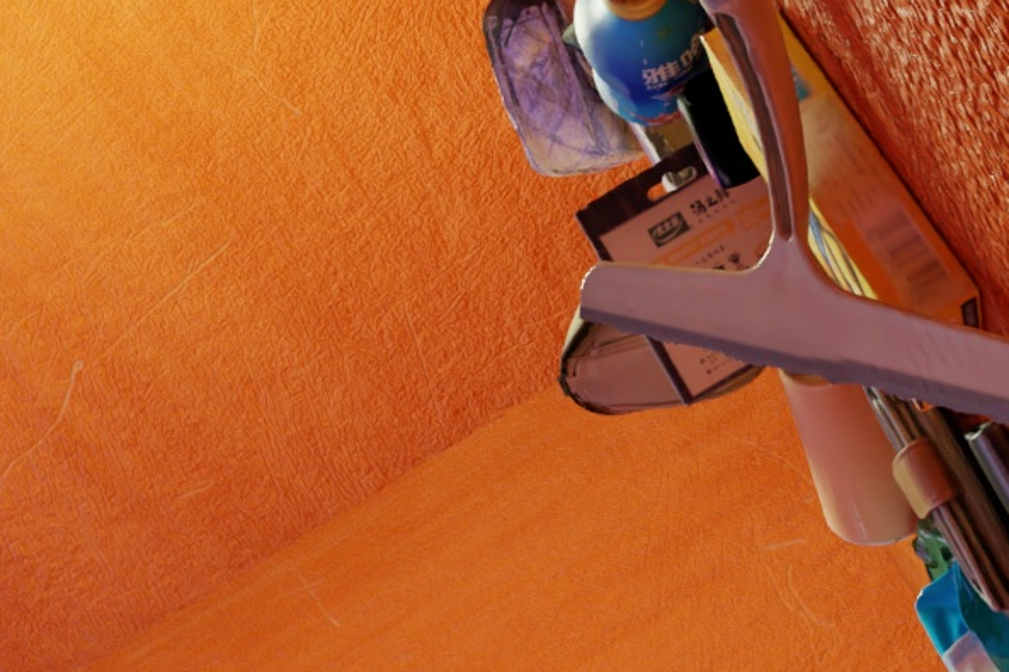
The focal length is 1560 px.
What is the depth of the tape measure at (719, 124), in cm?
77.4
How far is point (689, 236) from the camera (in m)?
0.856
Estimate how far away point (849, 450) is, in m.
0.885
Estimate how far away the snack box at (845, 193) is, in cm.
56.9
